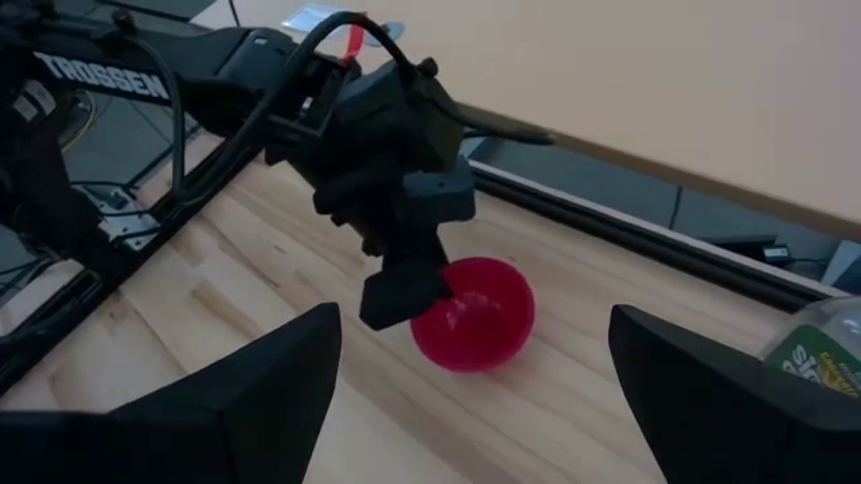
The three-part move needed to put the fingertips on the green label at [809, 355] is 22 cm right, 10 cm down and 13 cm forward.
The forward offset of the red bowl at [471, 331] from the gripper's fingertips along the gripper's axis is 27 cm.
